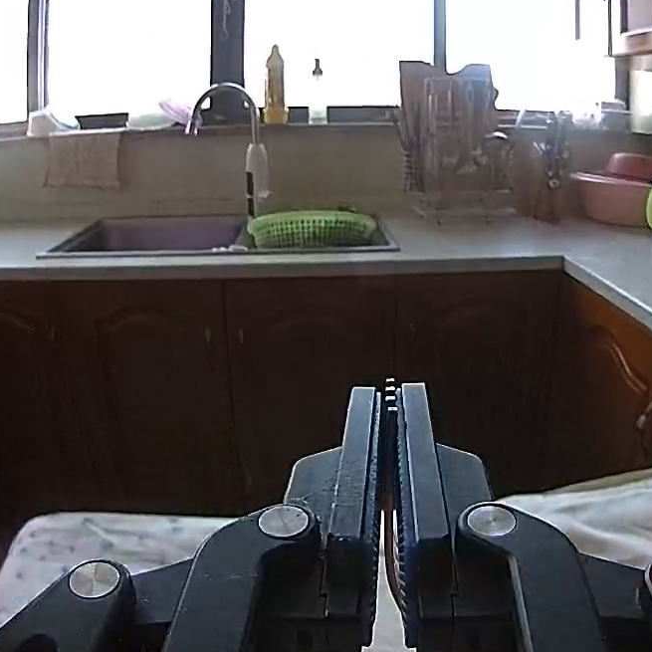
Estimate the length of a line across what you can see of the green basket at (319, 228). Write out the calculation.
True size ≈ 28.4 cm
Edge pixels: (249, 231), (376, 226)
Size in the image = sqrt((376 - 249)^2 + (231 - 226)^2) = 127 px
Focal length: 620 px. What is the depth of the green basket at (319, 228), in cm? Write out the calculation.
Depth = focal length * true size / size in the image = 620 * 28.4 / 127 = 138.6 cm
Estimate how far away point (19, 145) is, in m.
1.597
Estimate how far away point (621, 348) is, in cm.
100.9
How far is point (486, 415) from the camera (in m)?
1.329
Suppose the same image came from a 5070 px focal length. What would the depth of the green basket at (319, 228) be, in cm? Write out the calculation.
Depth = focal length * true size / size in the image = 5070 * 28.4 / 127 = 1133.8 cm
